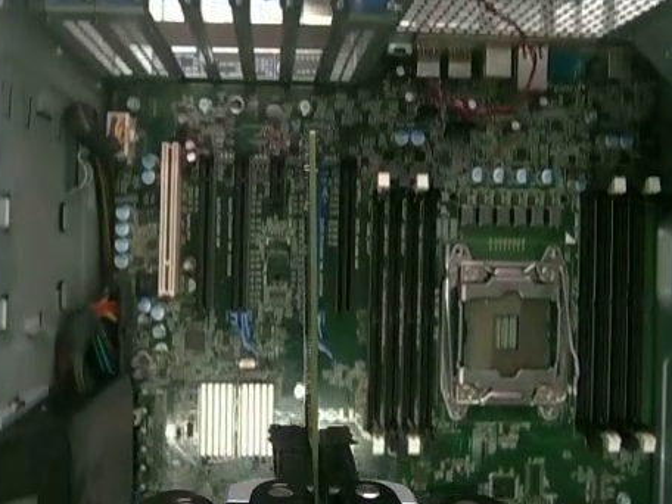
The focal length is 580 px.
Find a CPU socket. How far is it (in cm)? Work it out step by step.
Location: (509, 352)
Edges: (509, 261), (509, 404)
Apparent size = 404 − 261 = 143 px
True size ≈ 8.3 cm
Depth = focal length × true size ÷ apparent size = 580 × 8.3 ÷ 143 = 33.7 cm
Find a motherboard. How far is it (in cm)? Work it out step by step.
Location: (354, 257)
Edges: (133, 295), (596, 298)
Apparent size = √((596 − 133)² + (298 − 295)²) = 463 px
True size ≈ 27.1 cm
Depth = focal length × true size ÷ apparent size = 580 × 27.1 ÷ 463 = 33.9 cm
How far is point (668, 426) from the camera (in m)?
0.333
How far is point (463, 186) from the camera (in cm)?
34.2
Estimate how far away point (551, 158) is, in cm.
34.4
